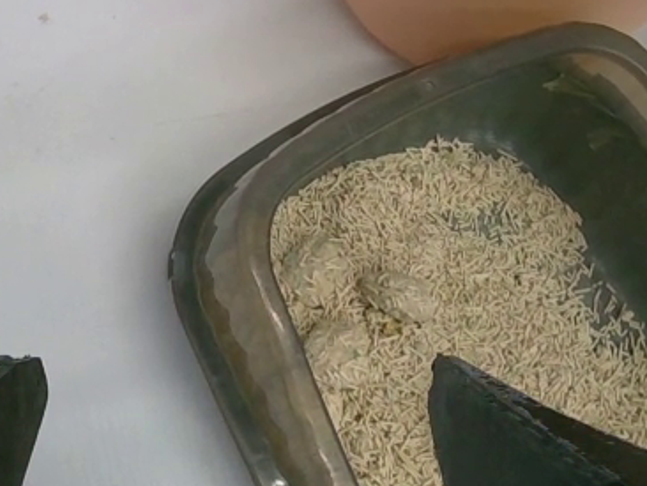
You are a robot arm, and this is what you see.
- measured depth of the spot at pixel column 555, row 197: 422mm
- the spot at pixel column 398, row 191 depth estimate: 394mm
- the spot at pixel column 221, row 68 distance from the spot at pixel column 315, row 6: 74mm
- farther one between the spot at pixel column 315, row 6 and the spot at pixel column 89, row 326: the spot at pixel column 315, row 6
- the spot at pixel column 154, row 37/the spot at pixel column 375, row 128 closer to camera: the spot at pixel column 375, row 128
